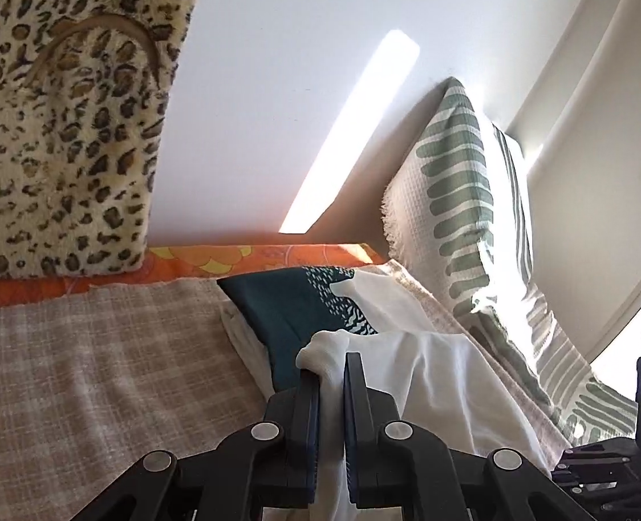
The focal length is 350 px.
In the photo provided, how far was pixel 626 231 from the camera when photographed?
102.5 centimetres

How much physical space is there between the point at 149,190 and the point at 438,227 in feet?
1.897

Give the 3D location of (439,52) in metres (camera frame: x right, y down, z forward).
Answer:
(0.244, -0.434, 0.605)

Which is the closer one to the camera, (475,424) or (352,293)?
(475,424)

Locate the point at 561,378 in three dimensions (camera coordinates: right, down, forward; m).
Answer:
(0.753, 0.364, 0.861)

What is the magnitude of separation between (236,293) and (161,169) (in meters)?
0.235

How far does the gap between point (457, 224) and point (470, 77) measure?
38.6 centimetres

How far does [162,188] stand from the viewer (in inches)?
18.24

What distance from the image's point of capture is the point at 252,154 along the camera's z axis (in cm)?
53.1

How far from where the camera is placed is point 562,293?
124.4 cm

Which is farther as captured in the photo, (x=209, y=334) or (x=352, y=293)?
(x=352, y=293)

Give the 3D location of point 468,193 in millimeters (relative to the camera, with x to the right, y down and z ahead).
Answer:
(309, -143, 679)

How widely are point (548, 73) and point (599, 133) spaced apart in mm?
412

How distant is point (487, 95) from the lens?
2.679 ft

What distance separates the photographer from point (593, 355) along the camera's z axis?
1212mm

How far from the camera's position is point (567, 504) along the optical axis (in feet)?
0.143

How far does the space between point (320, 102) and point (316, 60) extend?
0.080 m

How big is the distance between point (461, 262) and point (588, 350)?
1.122 meters

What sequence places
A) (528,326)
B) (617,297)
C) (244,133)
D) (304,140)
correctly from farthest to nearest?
(617,297) > (528,326) > (304,140) > (244,133)

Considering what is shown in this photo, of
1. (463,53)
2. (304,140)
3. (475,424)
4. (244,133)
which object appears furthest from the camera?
(463,53)

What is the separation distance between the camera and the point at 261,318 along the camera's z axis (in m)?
0.315

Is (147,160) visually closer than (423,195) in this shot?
Yes

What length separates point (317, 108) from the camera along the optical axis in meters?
0.544
